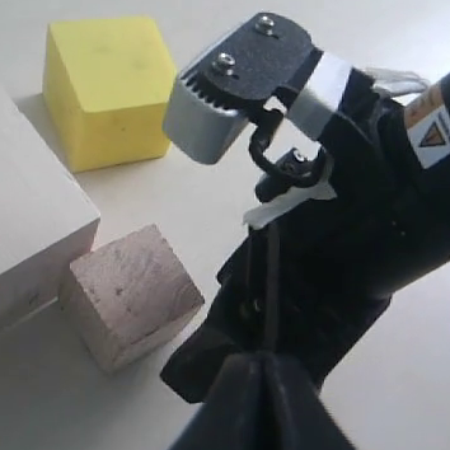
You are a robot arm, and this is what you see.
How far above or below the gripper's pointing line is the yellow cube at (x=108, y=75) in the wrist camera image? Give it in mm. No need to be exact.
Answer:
34 up
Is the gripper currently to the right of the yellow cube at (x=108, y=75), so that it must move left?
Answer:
yes
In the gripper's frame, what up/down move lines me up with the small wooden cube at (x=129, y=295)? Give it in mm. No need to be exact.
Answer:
59 down
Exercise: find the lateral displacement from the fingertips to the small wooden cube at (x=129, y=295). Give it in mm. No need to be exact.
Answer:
64 left
